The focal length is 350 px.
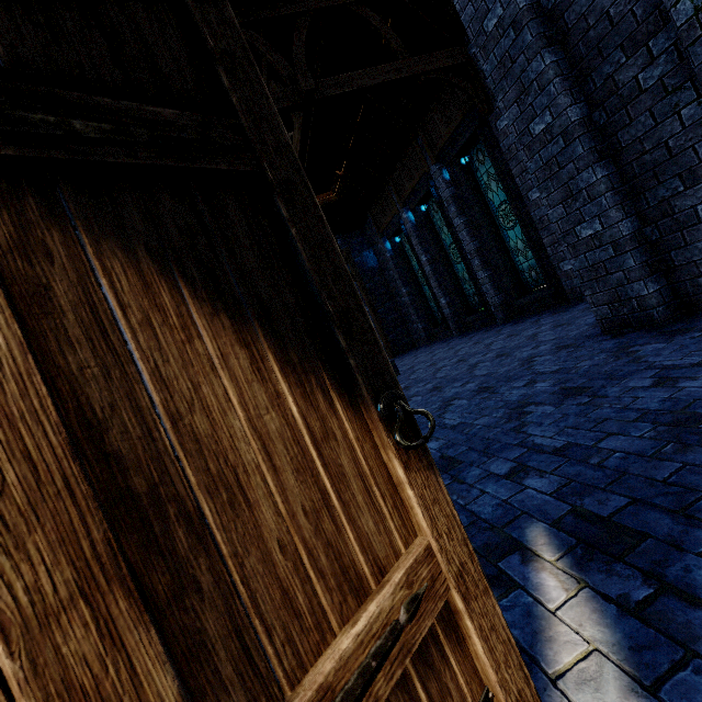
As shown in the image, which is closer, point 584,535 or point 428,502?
point 428,502

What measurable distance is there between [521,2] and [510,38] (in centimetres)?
33

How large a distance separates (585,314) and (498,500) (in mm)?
6341

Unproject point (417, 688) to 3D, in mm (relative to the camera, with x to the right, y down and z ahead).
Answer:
(149, 760, 791)

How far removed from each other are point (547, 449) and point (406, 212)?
534 inches

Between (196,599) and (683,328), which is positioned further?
(683,328)

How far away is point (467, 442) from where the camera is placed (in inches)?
131

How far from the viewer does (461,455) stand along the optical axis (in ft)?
10.2

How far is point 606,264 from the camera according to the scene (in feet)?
14.8

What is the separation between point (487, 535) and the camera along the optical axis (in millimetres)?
1949

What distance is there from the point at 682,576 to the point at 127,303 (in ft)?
6.44

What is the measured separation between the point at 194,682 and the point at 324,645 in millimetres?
242

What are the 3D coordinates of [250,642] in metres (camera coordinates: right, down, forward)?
(-0.17, 0.50, 0.60)

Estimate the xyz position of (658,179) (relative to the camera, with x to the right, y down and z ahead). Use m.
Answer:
(3.40, -1.90, 3.88)

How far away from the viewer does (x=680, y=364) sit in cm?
297

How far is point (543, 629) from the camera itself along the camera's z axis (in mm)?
1315

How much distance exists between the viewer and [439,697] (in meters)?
0.81

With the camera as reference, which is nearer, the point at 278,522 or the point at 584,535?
the point at 278,522

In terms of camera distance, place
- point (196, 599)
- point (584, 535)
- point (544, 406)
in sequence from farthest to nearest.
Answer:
point (544, 406)
point (584, 535)
point (196, 599)

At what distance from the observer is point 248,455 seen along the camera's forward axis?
691 millimetres

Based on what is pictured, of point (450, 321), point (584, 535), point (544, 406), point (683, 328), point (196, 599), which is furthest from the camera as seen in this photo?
point (450, 321)

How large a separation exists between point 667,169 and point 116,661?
18.1ft

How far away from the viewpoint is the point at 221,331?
0.73 metres
